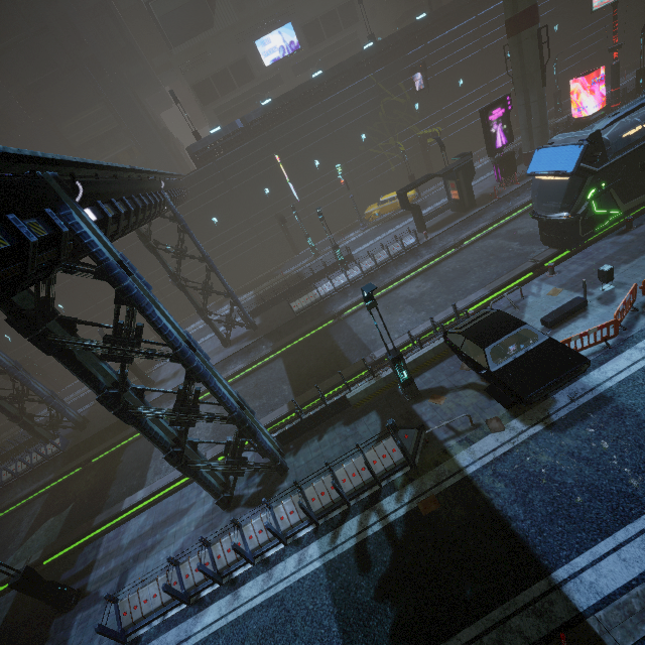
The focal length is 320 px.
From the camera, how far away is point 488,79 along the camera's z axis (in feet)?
115

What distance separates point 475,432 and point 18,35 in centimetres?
5295

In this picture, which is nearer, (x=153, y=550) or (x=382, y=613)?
(x=382, y=613)

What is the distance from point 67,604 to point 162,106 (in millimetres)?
65407

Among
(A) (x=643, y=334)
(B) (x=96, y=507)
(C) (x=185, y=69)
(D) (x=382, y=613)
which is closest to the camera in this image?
(D) (x=382, y=613)

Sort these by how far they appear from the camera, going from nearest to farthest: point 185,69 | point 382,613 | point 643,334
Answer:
1. point 382,613
2. point 643,334
3. point 185,69

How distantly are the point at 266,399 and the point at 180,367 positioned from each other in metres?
10.5

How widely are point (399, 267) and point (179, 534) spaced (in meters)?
20.4

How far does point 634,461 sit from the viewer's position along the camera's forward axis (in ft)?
27.0

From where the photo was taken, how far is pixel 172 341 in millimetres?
9555

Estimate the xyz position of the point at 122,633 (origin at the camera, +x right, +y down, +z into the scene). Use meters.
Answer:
(-6.39, 9.93, 10.30)

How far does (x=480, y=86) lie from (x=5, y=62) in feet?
164

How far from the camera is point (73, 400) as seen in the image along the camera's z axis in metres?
31.0

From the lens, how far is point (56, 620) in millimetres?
12117

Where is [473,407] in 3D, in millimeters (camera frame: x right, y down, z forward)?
(5354, 3026, 11461)

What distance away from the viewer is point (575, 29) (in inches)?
1401

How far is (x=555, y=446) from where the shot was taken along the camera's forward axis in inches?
366

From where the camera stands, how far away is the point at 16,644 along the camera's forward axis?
39.6 feet

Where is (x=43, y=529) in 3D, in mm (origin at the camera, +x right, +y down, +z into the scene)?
(-16201, 12041, 18750)

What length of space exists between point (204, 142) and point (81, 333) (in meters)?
23.4

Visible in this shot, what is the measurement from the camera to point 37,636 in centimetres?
1193

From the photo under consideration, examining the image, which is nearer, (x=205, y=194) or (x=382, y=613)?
(x=382, y=613)

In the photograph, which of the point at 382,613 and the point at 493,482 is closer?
the point at 382,613
